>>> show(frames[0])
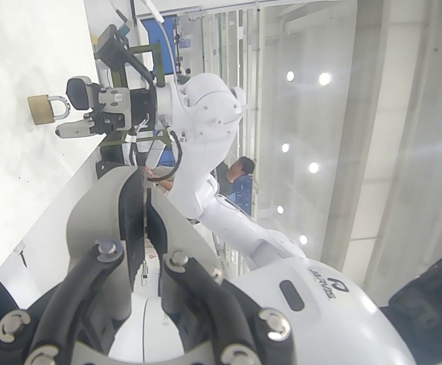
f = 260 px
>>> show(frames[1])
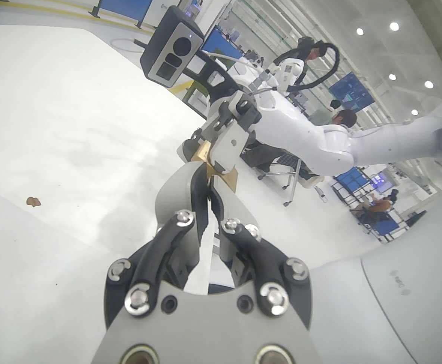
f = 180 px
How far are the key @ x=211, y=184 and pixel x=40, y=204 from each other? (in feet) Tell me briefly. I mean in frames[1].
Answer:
Around 0.7 ft.
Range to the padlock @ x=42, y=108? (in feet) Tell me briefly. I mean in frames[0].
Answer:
Depth: 1.2 ft.
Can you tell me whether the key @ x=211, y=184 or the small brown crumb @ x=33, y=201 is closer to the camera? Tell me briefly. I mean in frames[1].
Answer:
the key
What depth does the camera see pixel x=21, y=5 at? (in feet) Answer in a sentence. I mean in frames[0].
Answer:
I'd say 1.1 ft.
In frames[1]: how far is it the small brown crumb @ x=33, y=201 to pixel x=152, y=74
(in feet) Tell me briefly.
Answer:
Around 0.6 ft.
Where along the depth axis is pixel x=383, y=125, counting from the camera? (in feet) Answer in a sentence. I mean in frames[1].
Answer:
It's roughly 1.4 ft from the lens.
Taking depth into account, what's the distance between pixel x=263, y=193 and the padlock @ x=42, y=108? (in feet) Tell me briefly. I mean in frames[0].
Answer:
About 19.6 ft apart.
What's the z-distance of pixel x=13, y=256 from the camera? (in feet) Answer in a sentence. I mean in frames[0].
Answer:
It's 2.1 ft away.
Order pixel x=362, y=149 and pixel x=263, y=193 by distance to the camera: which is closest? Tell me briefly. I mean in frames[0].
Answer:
Looks like pixel x=362, y=149.
